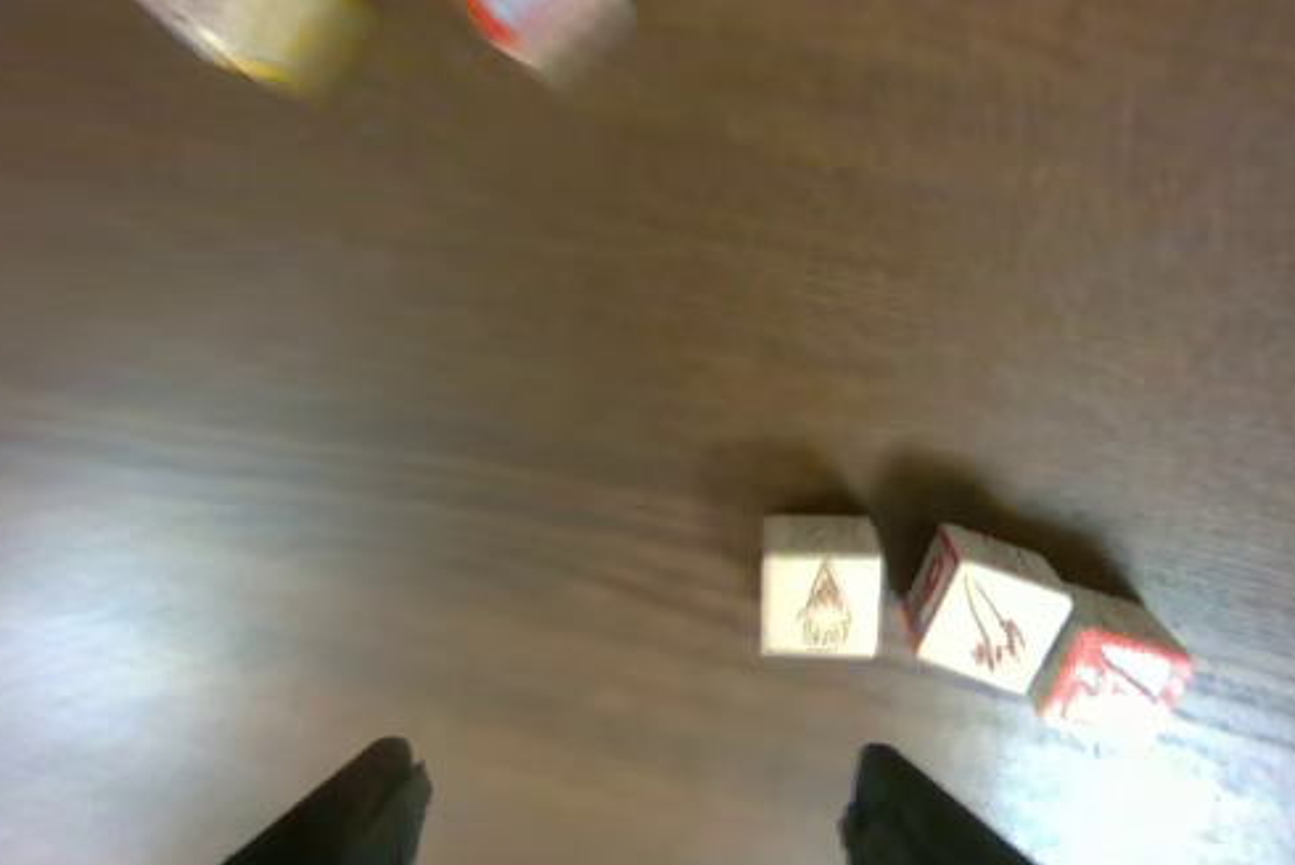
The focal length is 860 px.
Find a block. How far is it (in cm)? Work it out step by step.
Location: (823, 564)
Opposite edges: (823, 517), (823, 657)
Size in the image = 657 - 517 = 140 px
Physical size ~ 4.0 cm
Depth = focal length * physical size / size in the image = 860 * 4.0 / 140 = 24.6 cm
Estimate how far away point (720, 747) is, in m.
0.285
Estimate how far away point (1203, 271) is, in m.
0.224
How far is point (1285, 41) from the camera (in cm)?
20.7
